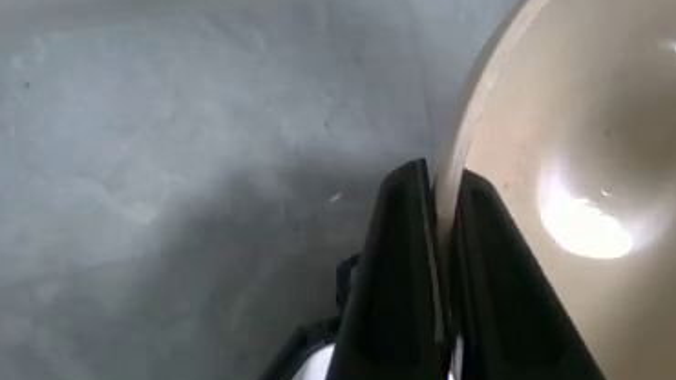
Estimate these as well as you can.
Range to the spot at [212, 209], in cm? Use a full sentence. The camera sees the spot at [212, 209] at a depth of 68.3 cm.
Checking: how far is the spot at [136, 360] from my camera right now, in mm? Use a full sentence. The spot at [136, 360] lies at roughly 700 mm from the camera.
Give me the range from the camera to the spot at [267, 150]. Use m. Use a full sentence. The camera is separated from the spot at [267, 150] by 0.680 m.
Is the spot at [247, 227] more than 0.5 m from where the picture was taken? Yes.
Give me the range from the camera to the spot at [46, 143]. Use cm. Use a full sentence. From the viewpoint of this photo, the spot at [46, 143] is 65.1 cm away.
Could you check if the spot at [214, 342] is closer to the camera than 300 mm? No.
